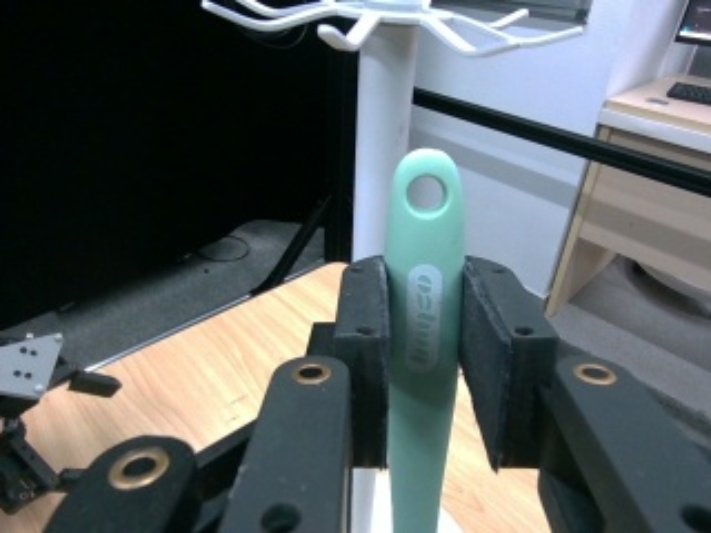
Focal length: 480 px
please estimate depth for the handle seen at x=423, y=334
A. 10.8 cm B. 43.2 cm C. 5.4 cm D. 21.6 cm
A. 10.8 cm
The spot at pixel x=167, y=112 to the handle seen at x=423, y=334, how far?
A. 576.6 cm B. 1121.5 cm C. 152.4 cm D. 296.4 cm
C. 152.4 cm
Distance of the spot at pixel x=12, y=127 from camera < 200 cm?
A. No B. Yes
B. Yes
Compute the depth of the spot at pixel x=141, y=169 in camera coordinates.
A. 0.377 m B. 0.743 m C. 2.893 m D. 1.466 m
D. 1.466 m
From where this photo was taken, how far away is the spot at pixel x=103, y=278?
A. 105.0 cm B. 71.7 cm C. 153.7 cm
C. 153.7 cm
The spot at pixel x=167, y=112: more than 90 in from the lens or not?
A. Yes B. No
B. No
